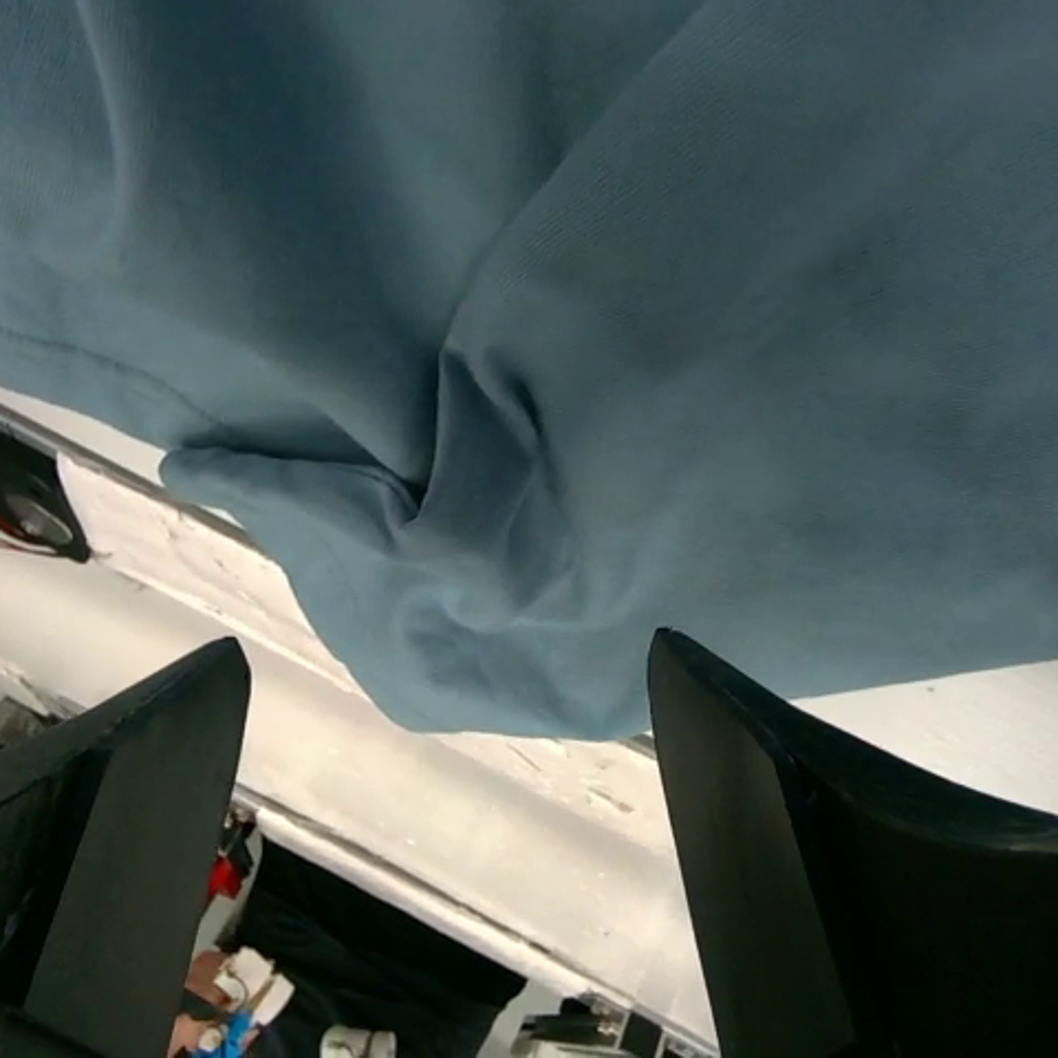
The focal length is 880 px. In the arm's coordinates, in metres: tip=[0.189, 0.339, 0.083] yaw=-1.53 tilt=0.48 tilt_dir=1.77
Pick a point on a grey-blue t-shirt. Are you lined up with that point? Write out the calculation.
Grey-blue t-shirt: pixel (651, 287)
Going straight down, the gripper lands at: (558, 462)
Error right in the image ≈ 0.012 m
Error up in the image ≈ 0.047 m
Image right, in the arm's axes = (cos(yaw), sin(yaw)) = (cos(-1.53), sin(-1.53)) = (0.041, -0.999)
Image up, in the arm's axes = (-sin(yaw), cos(yaw)) = (0.999, 0.041)
Move = error right × image right + error up × image up = 0.012 × (0.041, -0.999) + 0.047 × (0.999, 0.041) = (0.047, -0.010) m
Target = tip + move = (0.189, 0.339) + (0.047, -0.010) = (0.236, 0.329) m
Length of the move = √(0.047² + (-0.010)²) = 0.048 m
Lined up (within 0.02 m)? 0.048 ≥ 0.02, so no
